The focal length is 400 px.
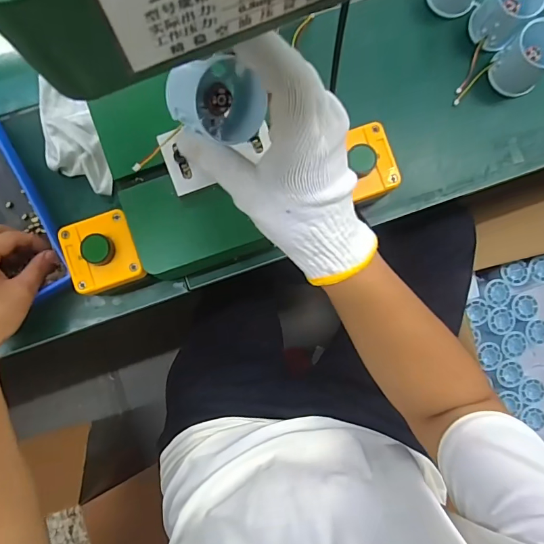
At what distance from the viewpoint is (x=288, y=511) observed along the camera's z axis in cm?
38.7

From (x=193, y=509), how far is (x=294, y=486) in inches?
5.20

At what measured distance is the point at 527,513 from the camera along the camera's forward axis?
0.869ft

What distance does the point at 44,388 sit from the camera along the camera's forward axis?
3.690 feet

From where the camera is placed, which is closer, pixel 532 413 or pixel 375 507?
pixel 375 507

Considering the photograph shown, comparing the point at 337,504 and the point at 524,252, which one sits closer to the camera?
the point at 337,504

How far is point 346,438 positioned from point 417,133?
1.200ft

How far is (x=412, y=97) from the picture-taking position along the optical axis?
47.3cm

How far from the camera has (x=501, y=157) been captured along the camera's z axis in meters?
0.472

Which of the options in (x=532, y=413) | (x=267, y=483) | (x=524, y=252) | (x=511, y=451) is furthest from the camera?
(x=524, y=252)

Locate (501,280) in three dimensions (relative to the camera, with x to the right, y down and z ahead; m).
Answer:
(0.465, 0.020, 0.842)

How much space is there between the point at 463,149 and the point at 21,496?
1.933 ft

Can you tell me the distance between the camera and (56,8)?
0.315 ft

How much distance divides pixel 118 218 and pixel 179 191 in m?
0.066

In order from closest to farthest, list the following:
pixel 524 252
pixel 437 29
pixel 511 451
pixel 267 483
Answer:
1. pixel 511 451
2. pixel 267 483
3. pixel 437 29
4. pixel 524 252

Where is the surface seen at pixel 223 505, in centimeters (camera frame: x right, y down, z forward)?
(-5.5, 26.3, 43.1)

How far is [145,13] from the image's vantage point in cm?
10.8

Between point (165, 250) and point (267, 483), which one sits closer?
point (165, 250)

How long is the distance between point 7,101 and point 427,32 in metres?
0.478

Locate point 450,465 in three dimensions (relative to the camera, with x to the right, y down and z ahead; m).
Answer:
(0.149, 0.163, 0.334)

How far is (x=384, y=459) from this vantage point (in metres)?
0.445

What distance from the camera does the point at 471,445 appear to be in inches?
12.62

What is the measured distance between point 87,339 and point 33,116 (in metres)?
0.920
